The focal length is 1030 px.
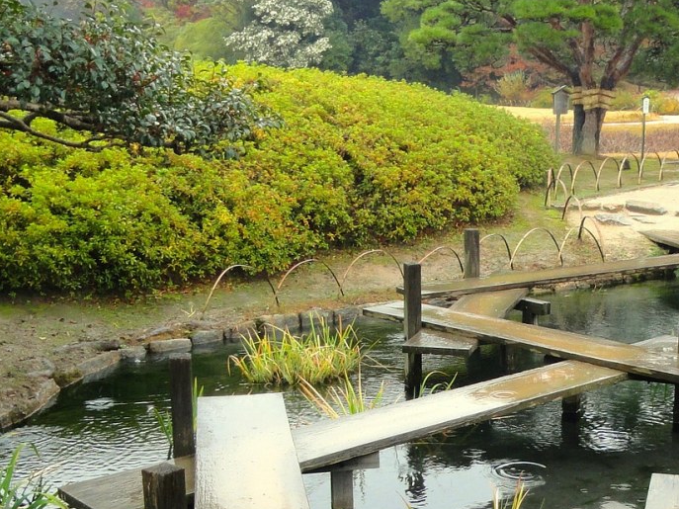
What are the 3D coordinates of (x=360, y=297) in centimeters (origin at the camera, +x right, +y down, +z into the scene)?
(23, 46, 1085)

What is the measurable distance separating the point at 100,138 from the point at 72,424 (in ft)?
6.93

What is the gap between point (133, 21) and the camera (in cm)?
748

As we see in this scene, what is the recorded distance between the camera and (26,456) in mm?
6962

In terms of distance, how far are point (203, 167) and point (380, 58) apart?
24474 mm

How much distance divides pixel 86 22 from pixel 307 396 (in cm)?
315

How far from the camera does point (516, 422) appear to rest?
296 inches

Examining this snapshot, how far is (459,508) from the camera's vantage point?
5969 mm

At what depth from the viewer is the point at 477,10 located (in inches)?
783

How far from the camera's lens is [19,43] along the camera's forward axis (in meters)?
6.34

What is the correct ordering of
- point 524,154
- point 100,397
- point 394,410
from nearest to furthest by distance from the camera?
point 394,410
point 100,397
point 524,154

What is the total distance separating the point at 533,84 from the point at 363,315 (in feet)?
90.0

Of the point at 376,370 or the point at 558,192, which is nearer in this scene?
the point at 376,370

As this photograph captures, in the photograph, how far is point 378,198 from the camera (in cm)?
1200

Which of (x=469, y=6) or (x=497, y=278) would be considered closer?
(x=497, y=278)

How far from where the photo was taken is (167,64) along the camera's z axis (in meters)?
7.27

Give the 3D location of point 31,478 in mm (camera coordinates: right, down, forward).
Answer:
(-1796, 1334, 6433)

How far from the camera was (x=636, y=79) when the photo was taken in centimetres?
2274

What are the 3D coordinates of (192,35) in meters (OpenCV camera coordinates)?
(-4.76, -7.27, 35.70)

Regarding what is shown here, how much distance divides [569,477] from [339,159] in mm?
6236

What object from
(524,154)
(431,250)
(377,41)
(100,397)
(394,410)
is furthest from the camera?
(377,41)

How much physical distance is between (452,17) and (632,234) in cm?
778

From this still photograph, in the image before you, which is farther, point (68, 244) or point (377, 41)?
point (377, 41)
